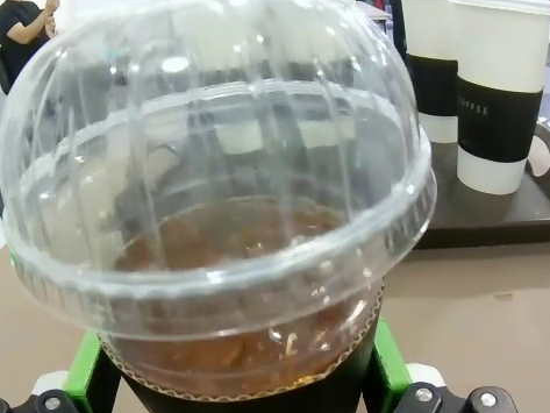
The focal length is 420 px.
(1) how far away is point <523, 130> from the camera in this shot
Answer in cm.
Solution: 28.9 cm.
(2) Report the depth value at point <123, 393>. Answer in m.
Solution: 0.198 m.
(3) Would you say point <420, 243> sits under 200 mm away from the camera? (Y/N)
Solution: N.
